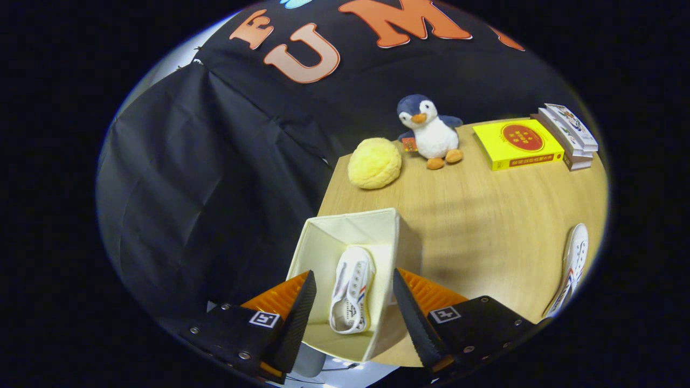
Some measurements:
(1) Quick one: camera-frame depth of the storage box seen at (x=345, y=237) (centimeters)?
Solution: 35.4cm
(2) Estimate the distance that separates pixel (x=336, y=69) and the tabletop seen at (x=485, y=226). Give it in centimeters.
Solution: 74.1cm
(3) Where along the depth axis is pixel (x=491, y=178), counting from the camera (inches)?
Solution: 12.8in
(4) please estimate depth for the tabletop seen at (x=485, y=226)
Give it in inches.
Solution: 11.1in
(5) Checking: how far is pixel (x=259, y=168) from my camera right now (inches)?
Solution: 31.9in
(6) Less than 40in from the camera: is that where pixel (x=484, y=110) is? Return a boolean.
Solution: true
